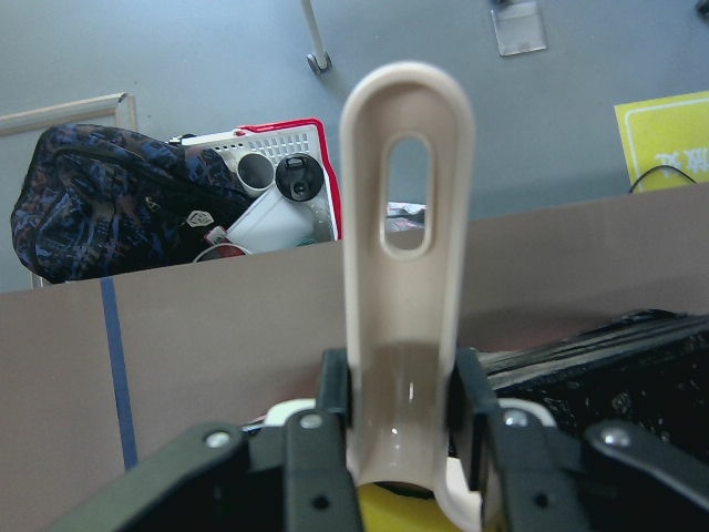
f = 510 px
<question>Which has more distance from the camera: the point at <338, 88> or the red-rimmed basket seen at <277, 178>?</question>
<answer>The point at <338, 88>, I'd say.</answer>
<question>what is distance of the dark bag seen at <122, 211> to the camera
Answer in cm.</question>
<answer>Roughly 97.3 centimeters.</answer>
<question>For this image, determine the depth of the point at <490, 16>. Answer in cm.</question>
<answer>Maybe 129.4 centimeters.</answer>
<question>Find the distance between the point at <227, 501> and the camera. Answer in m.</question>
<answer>0.099 meters, roughly.</answer>
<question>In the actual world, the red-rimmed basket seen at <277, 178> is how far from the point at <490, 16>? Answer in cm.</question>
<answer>Straight line: 71.8 centimeters.</answer>
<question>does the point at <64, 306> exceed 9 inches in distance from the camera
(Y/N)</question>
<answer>Y</answer>
